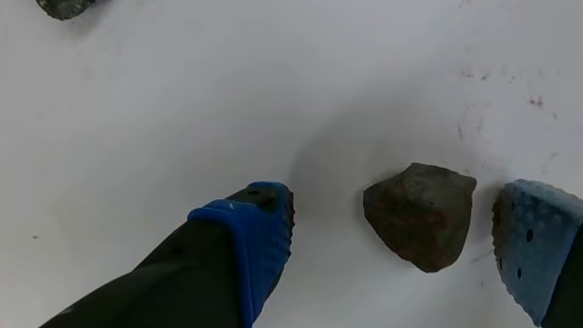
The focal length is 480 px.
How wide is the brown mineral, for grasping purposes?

0.024 m, roughly.

